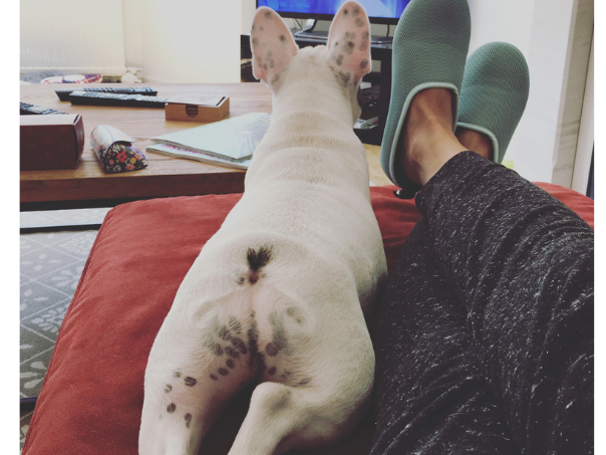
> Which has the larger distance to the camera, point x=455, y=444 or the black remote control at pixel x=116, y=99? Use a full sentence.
Between point x=455, y=444 and the black remote control at pixel x=116, y=99, the greater distance from the camera belongs to the black remote control at pixel x=116, y=99.
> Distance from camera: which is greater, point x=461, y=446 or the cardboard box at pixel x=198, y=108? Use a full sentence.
Of point x=461, y=446 and the cardboard box at pixel x=198, y=108, the one sitting further away is the cardboard box at pixel x=198, y=108.
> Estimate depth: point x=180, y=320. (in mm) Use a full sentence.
The photo places point x=180, y=320 at a depth of 512 millimeters.
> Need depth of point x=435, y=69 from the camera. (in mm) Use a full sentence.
Seen from the camera, point x=435, y=69 lies at a depth of 1004 millimeters.
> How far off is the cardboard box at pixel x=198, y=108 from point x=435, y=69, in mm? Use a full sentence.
The real-world distance between point x=435, y=69 and the cardboard box at pixel x=198, y=108 is approximately 364 millimeters.
